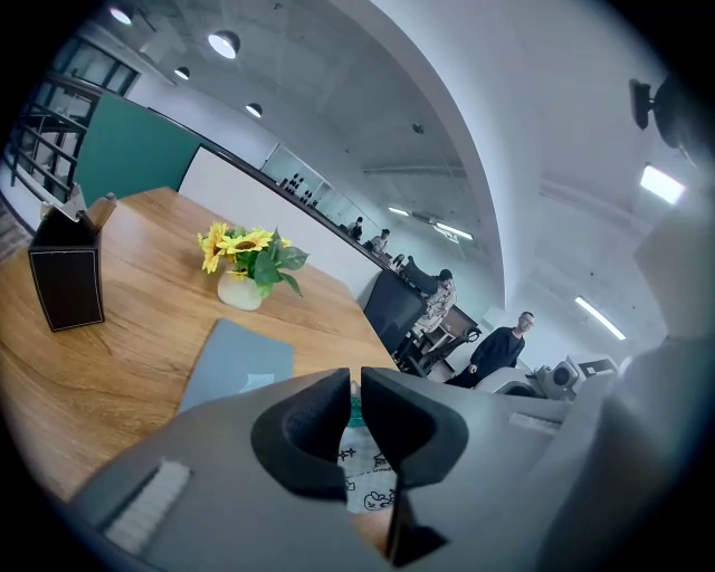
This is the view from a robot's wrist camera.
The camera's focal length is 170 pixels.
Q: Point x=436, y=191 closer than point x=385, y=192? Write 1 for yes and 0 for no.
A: 1
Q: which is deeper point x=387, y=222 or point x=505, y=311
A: Point x=387, y=222
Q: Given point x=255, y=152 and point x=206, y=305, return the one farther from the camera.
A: Point x=255, y=152
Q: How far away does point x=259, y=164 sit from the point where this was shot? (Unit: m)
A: ~3.84 m
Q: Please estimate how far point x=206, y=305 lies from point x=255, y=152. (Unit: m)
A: ~5.63 m
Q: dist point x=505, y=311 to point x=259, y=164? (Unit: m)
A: ~7.52 m
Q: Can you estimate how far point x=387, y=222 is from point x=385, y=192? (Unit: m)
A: ~1.04 m
